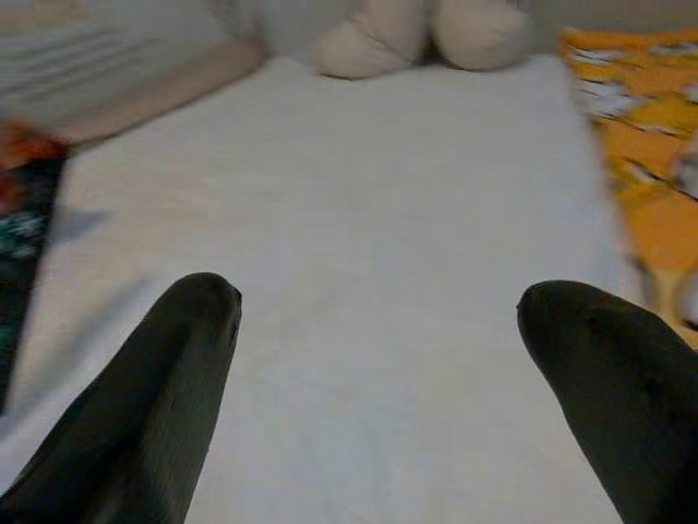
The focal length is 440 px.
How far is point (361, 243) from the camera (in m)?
0.442
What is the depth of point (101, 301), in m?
0.409
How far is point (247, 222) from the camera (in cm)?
50.8
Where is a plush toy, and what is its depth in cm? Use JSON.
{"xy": [481, 35], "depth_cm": 86.4}
